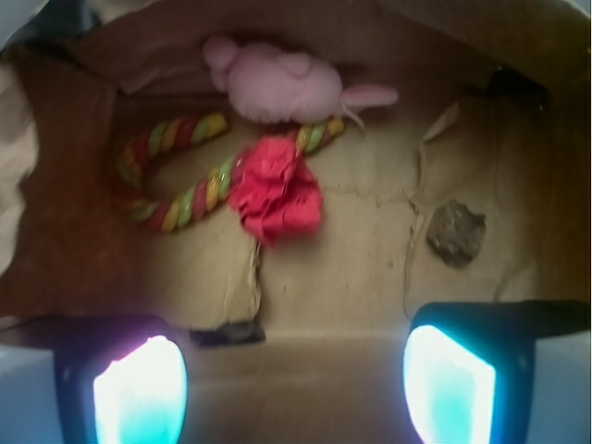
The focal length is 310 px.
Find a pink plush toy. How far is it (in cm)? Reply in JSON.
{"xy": [272, 85], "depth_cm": 15.4}
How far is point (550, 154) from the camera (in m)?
0.164
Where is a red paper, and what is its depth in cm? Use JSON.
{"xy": [276, 198], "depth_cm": 15.7}
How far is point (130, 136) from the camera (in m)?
0.197
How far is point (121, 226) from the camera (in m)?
0.205
